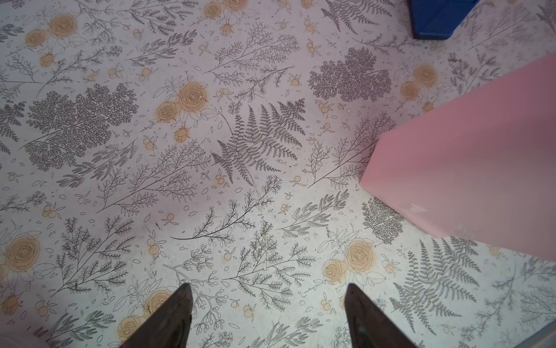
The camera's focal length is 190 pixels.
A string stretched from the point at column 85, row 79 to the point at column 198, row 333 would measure 36 centimeters.
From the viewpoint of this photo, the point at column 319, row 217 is 27 centimeters away.
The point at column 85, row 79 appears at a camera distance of 28 centimeters.
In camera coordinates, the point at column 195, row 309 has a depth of 24 centimeters.
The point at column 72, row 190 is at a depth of 26 centimeters.
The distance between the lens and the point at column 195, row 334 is 24 centimeters.
